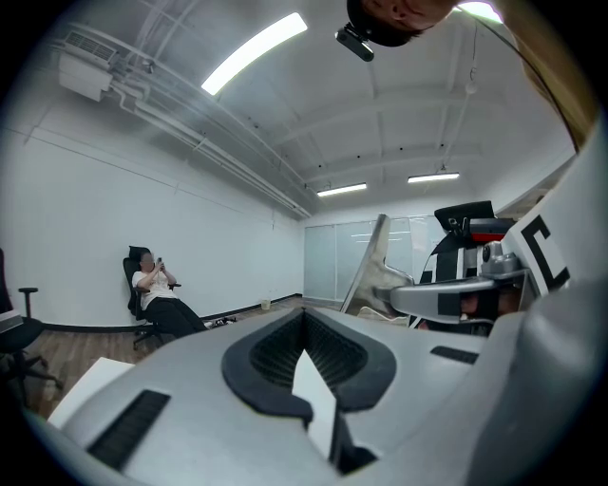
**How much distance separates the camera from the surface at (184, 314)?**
about 1.213 meters

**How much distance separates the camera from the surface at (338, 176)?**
about 3.878 meters

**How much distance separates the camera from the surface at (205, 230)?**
about 2.150 meters

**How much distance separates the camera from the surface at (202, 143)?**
about 1.592 meters

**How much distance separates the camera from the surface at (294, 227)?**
about 4.678 meters

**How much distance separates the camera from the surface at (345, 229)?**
about 4.280 meters

